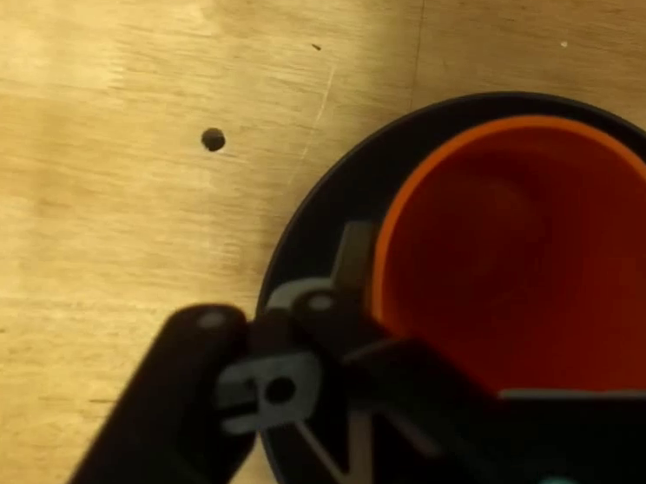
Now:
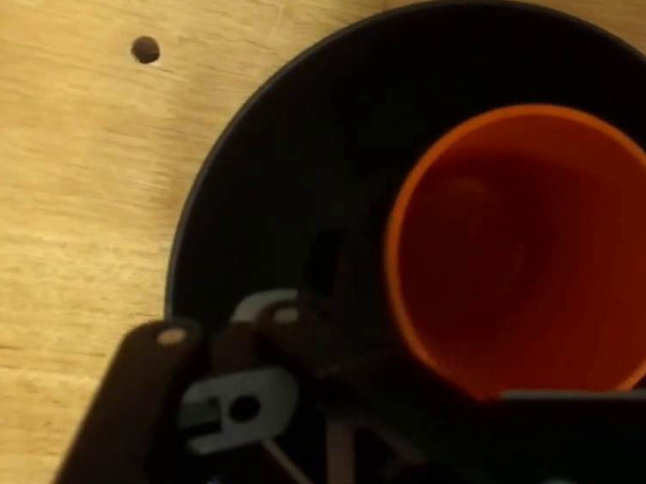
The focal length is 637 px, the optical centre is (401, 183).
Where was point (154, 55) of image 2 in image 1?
[220, 143]
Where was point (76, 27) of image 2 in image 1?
[155, 125]
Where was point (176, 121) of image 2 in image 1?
[242, 199]
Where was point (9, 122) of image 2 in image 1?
[105, 209]
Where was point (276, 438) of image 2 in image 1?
on the gripper
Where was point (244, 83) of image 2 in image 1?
[297, 162]
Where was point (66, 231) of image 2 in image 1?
[155, 298]
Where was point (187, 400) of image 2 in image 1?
on the gripper
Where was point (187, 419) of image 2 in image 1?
on the gripper
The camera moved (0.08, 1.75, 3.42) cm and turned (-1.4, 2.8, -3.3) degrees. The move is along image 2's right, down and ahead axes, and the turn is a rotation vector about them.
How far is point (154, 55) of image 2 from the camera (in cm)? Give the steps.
In image 1: (220, 143)
Lens distortion: small
Without the rotation = (220, 143) rotated by (1.4, -2.8, 3.3) degrees = (189, 115)
Parallax in y = 115 - 55 = 60 px
Pixels from centre = 115 - 183 = -68 px
Depth = (focal length × move down - pixels from centre × move ahead) / parallax = (637 × 1.75 - (-68) × 3.42) / 60 = (1114.75 - (-232.56)) / 60 = 1347.31 / 60 = 22.5 cm
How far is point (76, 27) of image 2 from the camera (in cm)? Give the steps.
In image 1: (155, 125)
Lens distortion: small
Without the rotation = (155, 125) rotated by (1.4, -2.8, 3.3) degrees = (122, 93)
Parallax in y = 93 - 27 = 66 px
Pixels from centre = 93 - 183 = -90 px
Depth = (focal length × move down - pixels from centre × move ahead) / parallax = (637 × 1.75 - (-90) × 3.42) / 66 = (1114.75 - (-307.8)) / 66 = 1422.55 / 66 = 21.6 cm
